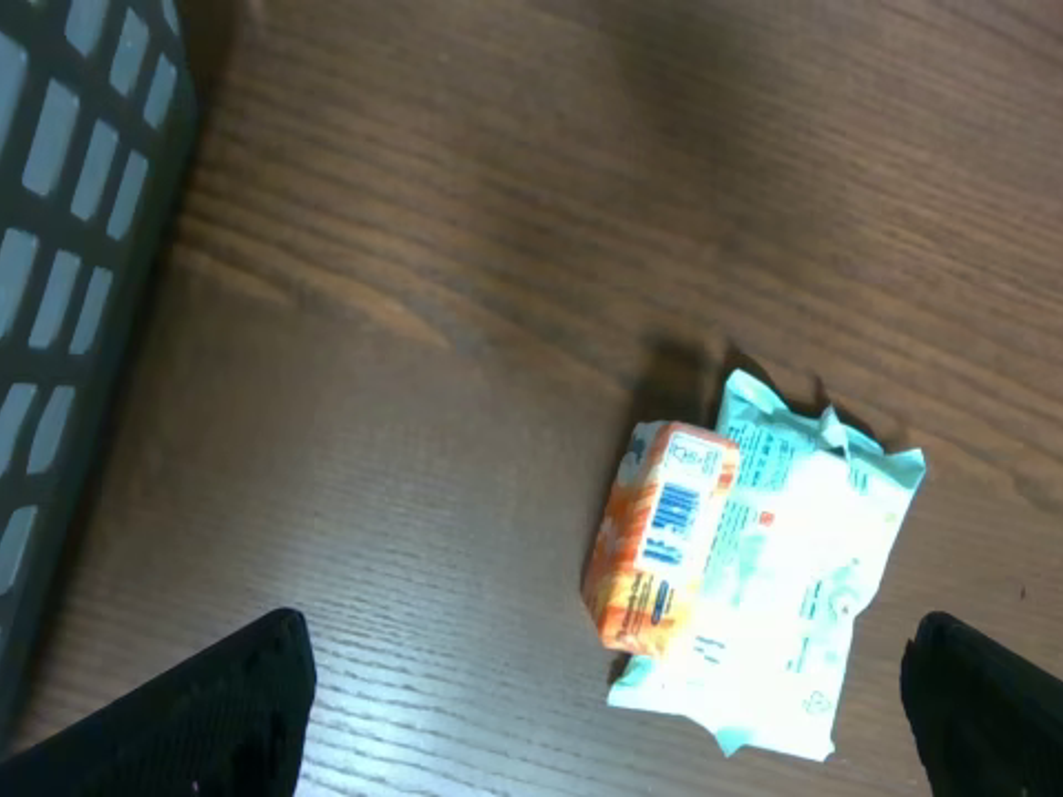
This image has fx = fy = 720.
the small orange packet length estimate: 0.07 m.
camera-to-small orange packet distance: 0.23 m.
